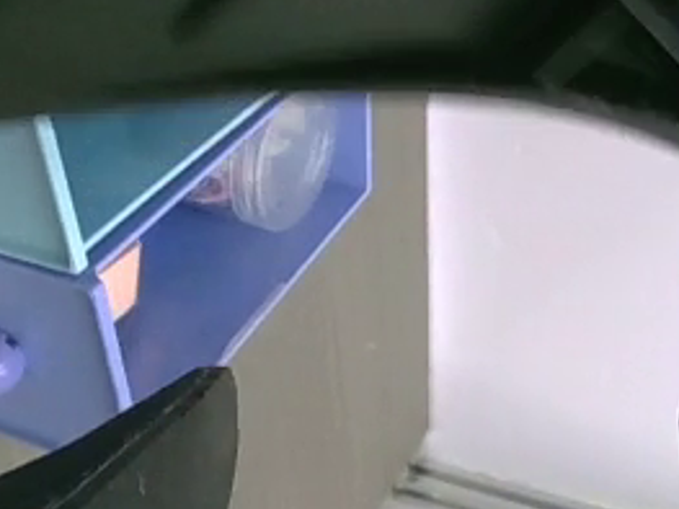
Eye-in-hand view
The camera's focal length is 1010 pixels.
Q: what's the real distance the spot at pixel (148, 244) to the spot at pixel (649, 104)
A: 27.2 cm
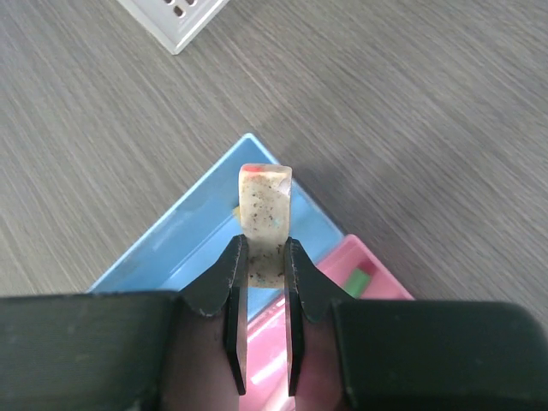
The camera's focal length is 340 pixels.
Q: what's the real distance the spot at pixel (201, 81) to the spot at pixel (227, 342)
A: 24.8 cm
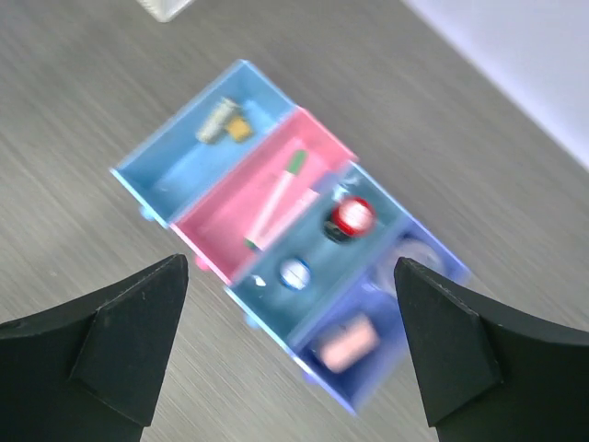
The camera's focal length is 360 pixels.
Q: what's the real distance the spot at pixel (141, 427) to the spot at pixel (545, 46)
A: 47.8 cm
